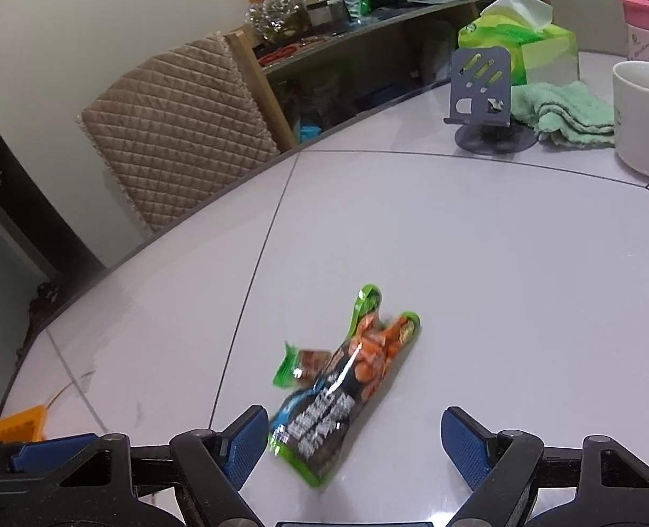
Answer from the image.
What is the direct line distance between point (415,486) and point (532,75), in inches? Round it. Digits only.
17
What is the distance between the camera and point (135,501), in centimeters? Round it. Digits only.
6
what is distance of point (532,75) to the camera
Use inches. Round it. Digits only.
15
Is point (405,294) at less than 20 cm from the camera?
No
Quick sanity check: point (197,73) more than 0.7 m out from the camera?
Yes
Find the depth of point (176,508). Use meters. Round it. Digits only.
0.20
